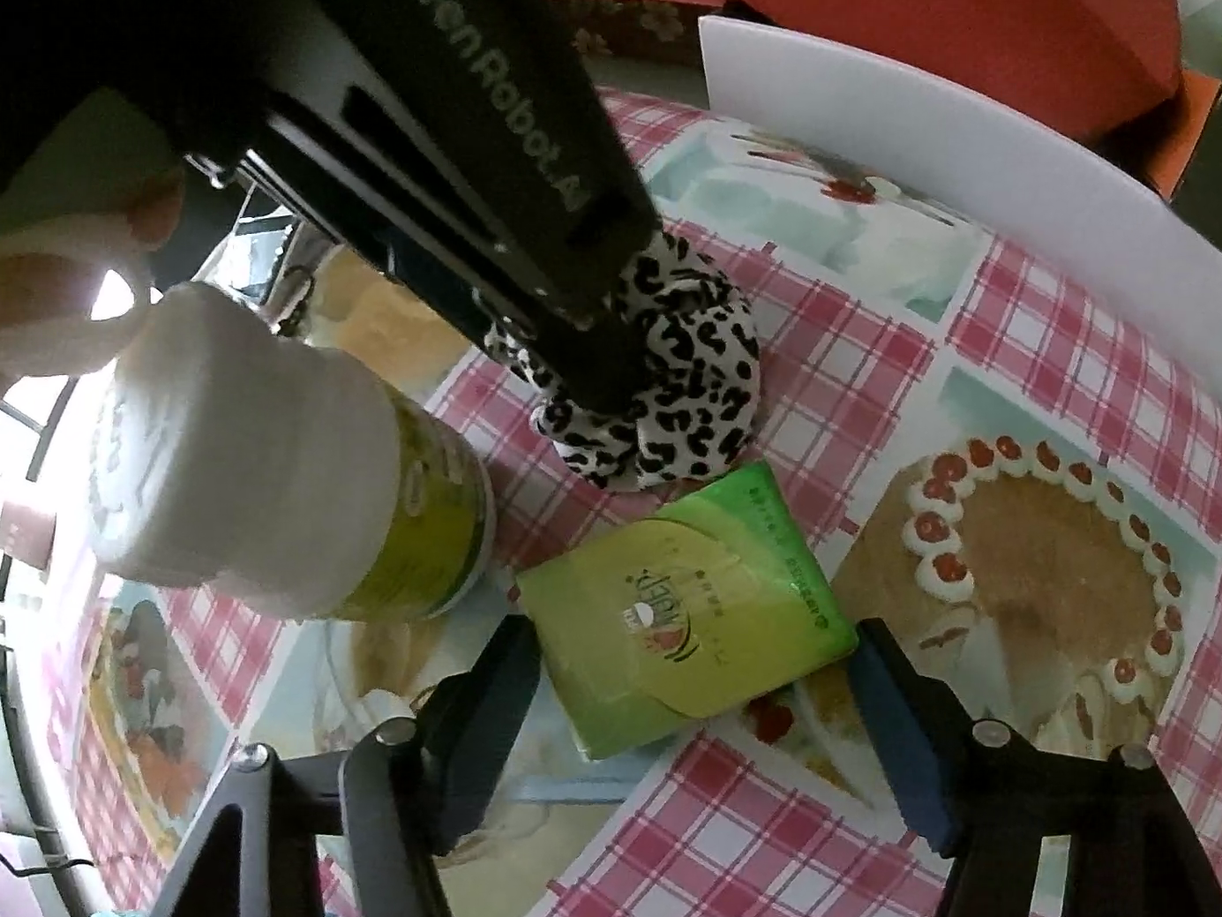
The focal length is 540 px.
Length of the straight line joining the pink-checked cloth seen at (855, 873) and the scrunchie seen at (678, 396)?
~12.6 centimetres
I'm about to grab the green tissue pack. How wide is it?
~6.1 centimetres
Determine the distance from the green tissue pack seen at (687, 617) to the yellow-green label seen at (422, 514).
~6.0 centimetres
